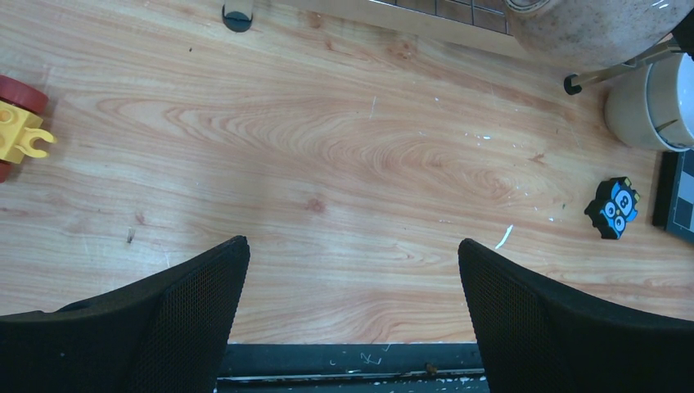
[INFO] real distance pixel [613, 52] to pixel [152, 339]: 27.6 cm
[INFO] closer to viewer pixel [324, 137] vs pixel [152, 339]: pixel [152, 339]
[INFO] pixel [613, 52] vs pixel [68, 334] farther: pixel [613, 52]
